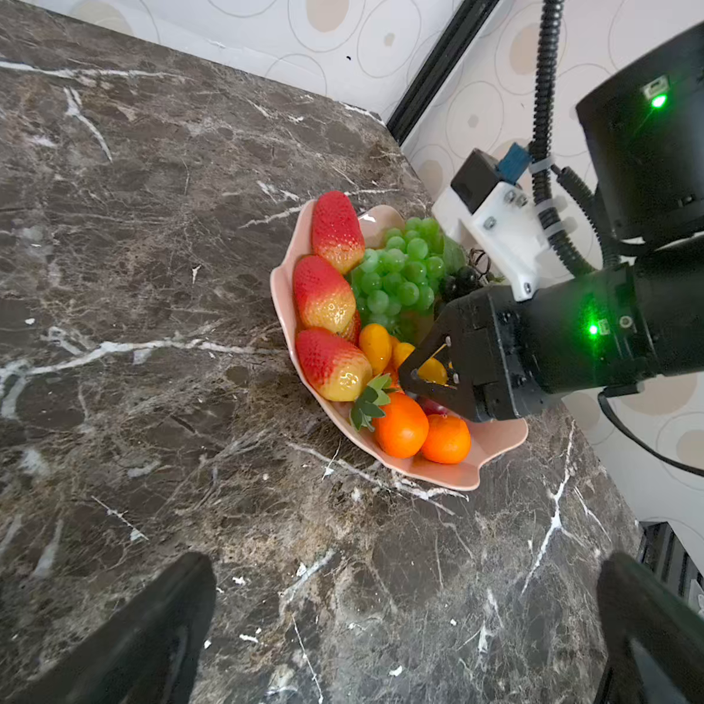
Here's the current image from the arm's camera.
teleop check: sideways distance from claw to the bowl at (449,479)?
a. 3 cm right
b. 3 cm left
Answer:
a.
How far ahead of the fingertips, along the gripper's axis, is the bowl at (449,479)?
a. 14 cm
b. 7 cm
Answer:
a.
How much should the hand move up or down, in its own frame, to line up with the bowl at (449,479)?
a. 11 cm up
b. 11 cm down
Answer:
b.
